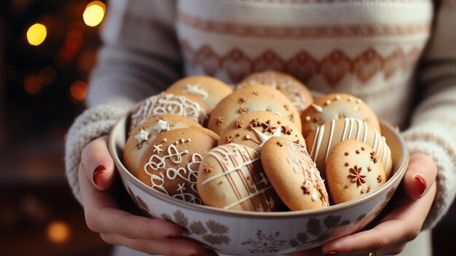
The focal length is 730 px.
The sweater cuff located at <87, 135> appears at a camera distance of 24 inches.
Looking at the surface at <360, 180> and the surface at <379, 106>, what sits nearer the lens is the surface at <360, 180>.
The distance from the cookie located at <252, 104> to the sweater cuff located at <87, 135> is 6 inches.
The z-distance from the camera to the cookie located at <252, 104> is 23 inches.
The surface at <107, 110> is at a depth of 26 inches.
The z-distance from the camera to the surface at <310, 4> is 27 inches.
